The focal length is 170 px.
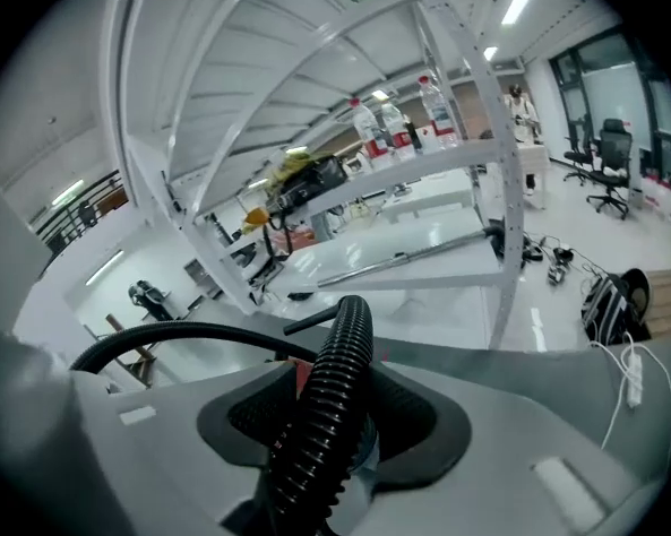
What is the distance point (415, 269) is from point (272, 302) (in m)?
1.84

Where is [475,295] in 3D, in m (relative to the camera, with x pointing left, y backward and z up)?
(-0.878, -0.890, -0.164)

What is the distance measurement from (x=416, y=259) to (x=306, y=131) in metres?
1.07

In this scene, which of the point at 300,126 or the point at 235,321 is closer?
the point at 300,126

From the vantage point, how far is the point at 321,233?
2.35 meters

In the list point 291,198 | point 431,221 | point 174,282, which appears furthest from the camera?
point 174,282

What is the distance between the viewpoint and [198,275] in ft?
13.26

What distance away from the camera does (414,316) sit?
1003 mm

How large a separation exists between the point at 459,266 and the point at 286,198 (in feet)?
2.11

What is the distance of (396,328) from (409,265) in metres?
0.52

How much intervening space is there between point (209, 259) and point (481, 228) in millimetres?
2011

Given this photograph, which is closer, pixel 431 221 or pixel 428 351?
pixel 428 351

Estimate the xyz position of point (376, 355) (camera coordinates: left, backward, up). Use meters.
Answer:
(-0.206, -0.785, -0.438)

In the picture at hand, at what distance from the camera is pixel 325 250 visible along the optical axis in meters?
1.31

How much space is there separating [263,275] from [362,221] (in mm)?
2948

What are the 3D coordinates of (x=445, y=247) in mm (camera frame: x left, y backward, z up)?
(-433, -611, 86)

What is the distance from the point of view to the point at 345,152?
553.6 cm

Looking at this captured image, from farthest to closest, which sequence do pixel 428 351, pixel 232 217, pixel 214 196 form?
1. pixel 232 217
2. pixel 214 196
3. pixel 428 351

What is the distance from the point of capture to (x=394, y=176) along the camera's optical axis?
42.1cm

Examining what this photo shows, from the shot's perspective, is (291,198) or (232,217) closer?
(291,198)

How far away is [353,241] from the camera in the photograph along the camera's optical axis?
1.18 m

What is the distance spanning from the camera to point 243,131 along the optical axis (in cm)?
54.8

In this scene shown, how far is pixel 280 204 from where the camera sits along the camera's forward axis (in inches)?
23.48
